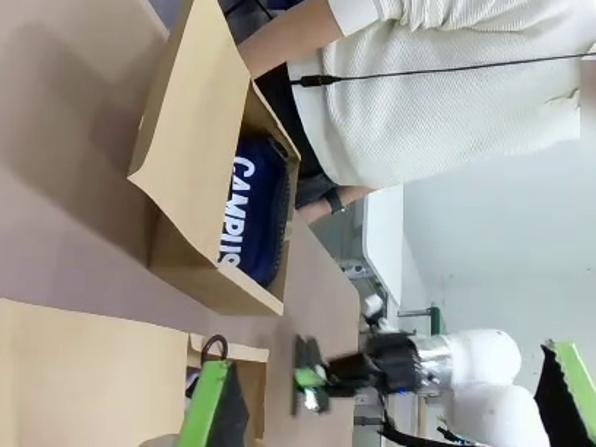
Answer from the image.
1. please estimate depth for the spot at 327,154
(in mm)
1006 millimetres
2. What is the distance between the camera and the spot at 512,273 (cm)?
373.9 centimetres
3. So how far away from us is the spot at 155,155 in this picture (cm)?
35.9 centimetres
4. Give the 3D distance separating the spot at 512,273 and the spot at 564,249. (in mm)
487 millimetres
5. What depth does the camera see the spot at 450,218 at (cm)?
333.9 centimetres
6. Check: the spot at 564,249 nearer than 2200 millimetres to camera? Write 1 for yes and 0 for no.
0
